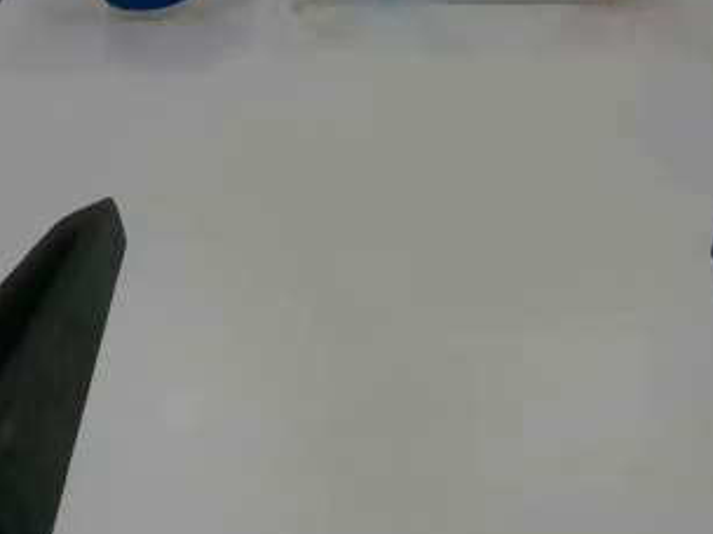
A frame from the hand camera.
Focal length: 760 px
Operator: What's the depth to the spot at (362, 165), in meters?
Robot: 0.368 meters.
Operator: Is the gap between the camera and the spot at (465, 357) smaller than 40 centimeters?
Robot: Yep.
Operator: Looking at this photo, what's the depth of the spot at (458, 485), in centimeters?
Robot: 24.3 centimeters.
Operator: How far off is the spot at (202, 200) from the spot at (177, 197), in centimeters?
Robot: 1.2 centimeters.
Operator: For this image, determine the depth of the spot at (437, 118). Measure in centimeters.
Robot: 39.8 centimeters.
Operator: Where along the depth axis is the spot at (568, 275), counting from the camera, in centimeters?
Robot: 31.3 centimeters.
